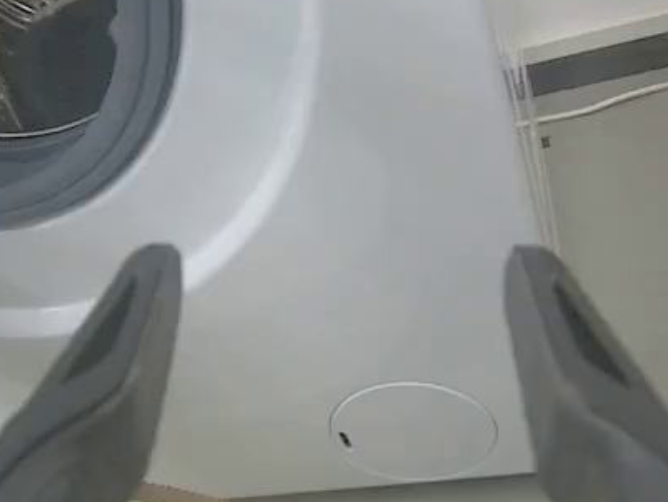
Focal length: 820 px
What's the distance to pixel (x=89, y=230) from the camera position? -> 19.4 inches
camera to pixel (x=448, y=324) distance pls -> 19.2 inches
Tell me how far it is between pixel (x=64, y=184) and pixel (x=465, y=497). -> 14.5 inches
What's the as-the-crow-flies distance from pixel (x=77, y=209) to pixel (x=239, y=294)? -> 4.3 inches
